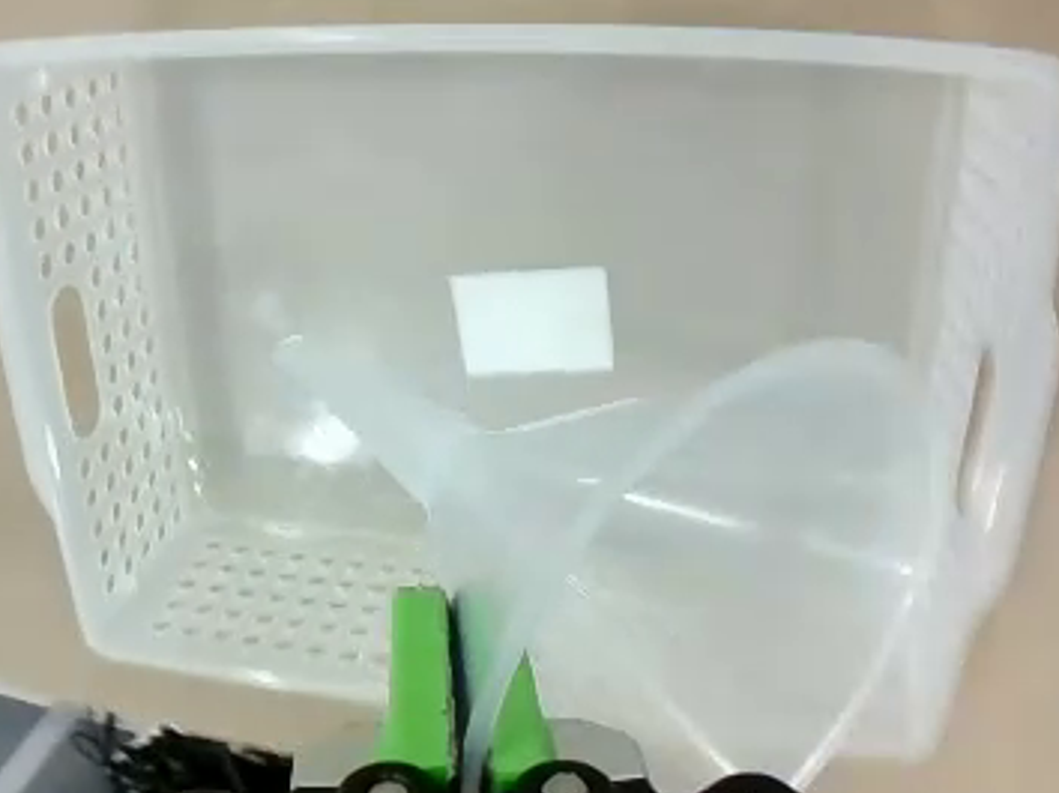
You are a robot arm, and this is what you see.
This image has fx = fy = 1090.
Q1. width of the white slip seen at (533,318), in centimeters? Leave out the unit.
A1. 3.5

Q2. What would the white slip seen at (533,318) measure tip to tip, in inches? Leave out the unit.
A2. 2.0

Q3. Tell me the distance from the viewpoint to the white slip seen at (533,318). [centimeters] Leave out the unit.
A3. 35.4

